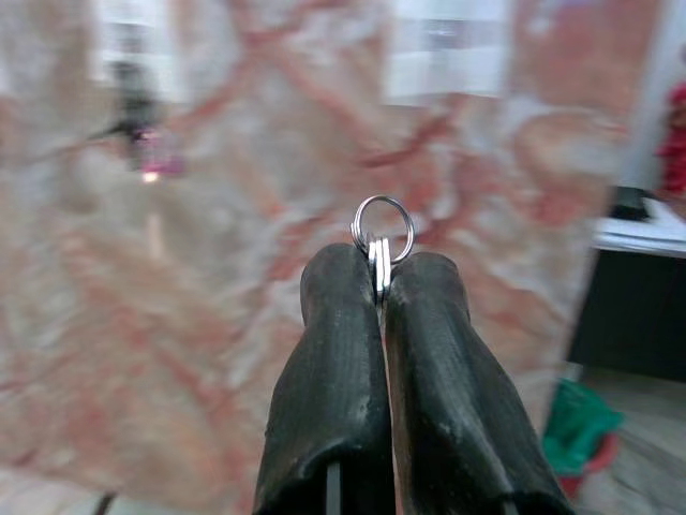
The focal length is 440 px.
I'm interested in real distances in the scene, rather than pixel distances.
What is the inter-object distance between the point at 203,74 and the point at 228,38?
1.56 inches

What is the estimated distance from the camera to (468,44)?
0.33m

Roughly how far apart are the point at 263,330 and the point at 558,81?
0.36 m

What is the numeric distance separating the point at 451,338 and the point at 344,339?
1.6 cm

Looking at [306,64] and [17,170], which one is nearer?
[306,64]

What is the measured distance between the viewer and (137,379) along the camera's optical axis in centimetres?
54.5

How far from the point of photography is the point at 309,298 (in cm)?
8.5

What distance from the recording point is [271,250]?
0.43 metres

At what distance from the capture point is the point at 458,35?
0.33 m

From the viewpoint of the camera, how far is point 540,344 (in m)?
0.41

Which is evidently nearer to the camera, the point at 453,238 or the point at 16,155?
the point at 453,238

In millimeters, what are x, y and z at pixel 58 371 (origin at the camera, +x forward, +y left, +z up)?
(572, 382, -153)

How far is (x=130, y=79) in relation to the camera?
1.290ft

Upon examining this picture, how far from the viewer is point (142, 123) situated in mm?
408

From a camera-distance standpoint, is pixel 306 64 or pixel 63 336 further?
pixel 63 336

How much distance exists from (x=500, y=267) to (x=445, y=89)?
0.16 metres

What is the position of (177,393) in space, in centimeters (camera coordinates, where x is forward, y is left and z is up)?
(53.9, 21.0, -17.1)
